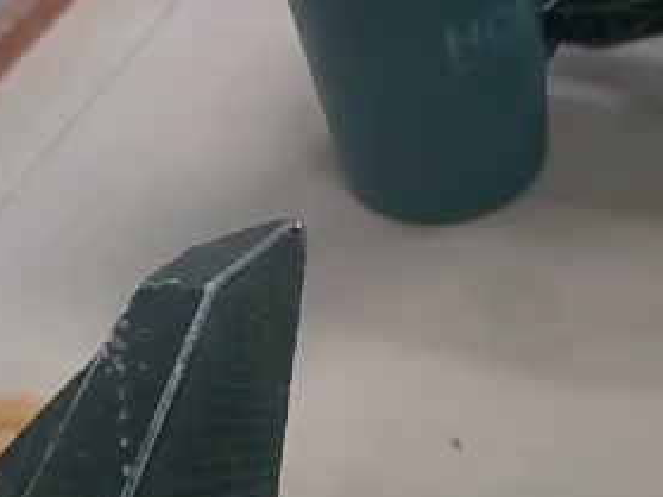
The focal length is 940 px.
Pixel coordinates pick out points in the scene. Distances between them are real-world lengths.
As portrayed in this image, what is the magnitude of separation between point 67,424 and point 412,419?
20.9cm

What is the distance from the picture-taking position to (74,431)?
0.226ft

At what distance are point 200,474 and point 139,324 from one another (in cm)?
1.3

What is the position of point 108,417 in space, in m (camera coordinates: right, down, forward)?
(-0.015, 0.012, 0.069)

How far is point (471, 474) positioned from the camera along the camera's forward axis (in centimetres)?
25.4

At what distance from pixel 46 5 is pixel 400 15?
0.278 meters

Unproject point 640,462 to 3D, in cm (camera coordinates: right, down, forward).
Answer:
(8.1, 5.7, 24.2)

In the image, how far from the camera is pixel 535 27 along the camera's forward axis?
29.1 centimetres

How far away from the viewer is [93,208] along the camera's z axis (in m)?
0.381

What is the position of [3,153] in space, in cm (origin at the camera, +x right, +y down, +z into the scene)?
(-13.8, -4.1, 42.4)

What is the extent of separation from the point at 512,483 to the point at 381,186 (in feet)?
0.376

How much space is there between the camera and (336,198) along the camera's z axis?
34.5 centimetres

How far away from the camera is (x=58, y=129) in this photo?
425mm

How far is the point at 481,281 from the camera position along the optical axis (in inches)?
11.81

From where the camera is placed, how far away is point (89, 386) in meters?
0.072

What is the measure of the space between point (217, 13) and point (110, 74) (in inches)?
2.39

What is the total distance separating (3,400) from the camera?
0.289 m
